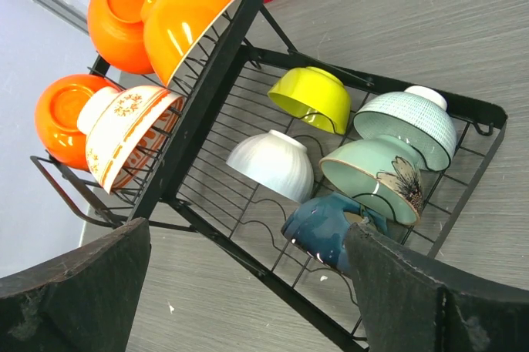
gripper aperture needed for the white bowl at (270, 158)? 0.099m
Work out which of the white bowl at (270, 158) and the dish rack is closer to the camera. The white bowl
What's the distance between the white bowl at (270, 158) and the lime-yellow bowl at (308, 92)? 0.088m
